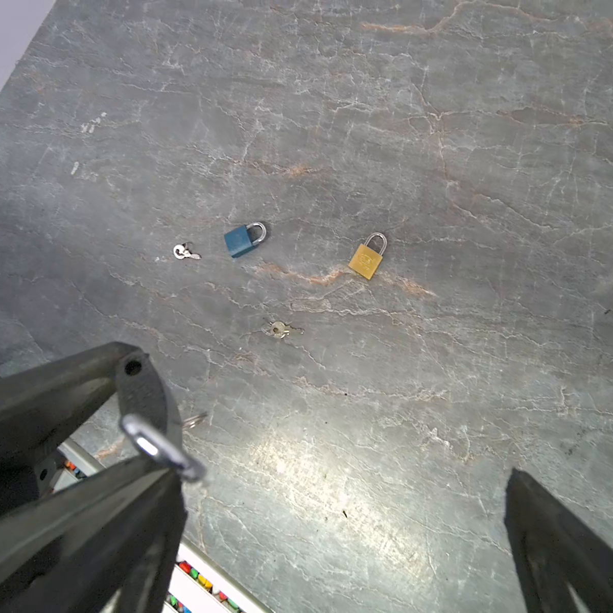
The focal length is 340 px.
1. Figure out whether the blue padlock at (242, 241) lies left or right of the hand. Answer in JSON.
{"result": "left"}
2. In this image, is the brass padlock at (367, 260) less than 0.17 m from the tips of the fingers? Answer in JSON.
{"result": false}
3. How far forward is the blue padlock at (242, 241), measured from the fingertips along where the gripper points, in meters? Answer in JSON.
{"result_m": 0.272}
